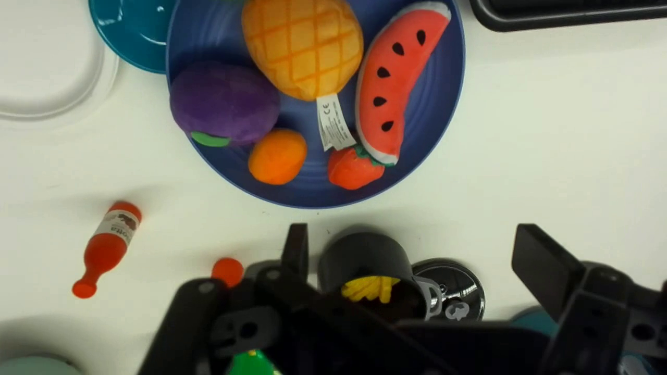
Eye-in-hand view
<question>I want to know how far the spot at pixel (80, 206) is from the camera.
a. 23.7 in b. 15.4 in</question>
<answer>b</answer>
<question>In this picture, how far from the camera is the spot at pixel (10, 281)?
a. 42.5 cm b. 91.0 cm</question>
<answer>a</answer>
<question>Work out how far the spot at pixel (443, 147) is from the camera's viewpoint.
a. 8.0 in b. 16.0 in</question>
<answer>b</answer>
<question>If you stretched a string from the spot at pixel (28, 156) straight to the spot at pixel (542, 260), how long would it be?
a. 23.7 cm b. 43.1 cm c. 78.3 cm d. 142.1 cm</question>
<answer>b</answer>
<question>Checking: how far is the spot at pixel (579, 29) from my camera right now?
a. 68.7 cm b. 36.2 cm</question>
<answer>b</answer>
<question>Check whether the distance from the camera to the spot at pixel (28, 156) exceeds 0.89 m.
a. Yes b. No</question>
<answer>b</answer>
